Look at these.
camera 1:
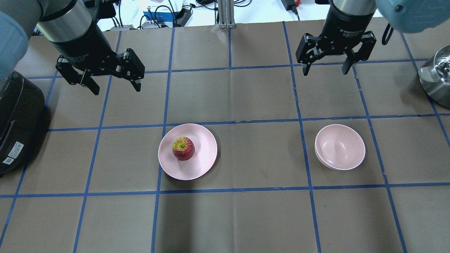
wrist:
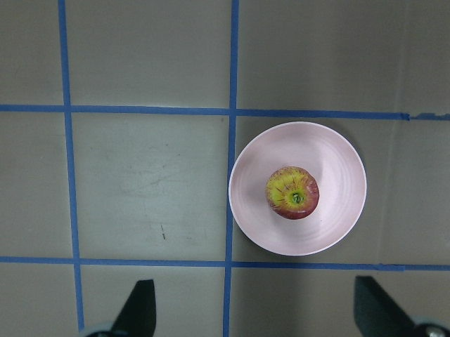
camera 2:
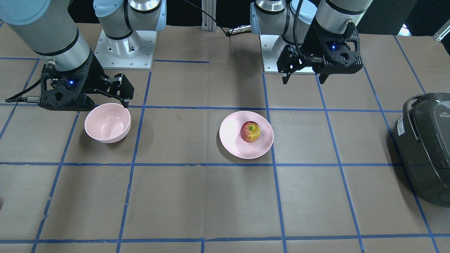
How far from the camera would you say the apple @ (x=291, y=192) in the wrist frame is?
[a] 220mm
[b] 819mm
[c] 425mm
c
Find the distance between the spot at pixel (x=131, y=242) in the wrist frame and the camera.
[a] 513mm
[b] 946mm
a
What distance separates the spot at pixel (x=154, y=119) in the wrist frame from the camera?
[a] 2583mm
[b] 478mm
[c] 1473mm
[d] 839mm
b
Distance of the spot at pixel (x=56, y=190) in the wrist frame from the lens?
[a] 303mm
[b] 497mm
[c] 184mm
b
